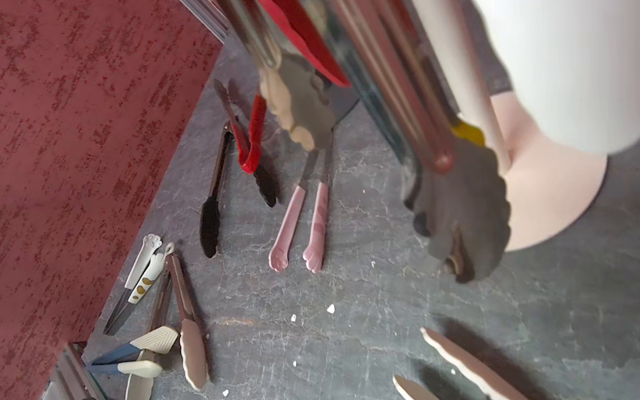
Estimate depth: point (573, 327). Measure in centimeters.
22.2
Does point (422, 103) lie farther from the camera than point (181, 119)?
No
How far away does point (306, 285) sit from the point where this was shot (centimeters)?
37.2
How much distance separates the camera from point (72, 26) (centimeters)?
66.6
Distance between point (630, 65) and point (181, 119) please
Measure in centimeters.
85.0
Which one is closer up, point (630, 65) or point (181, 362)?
point (630, 65)
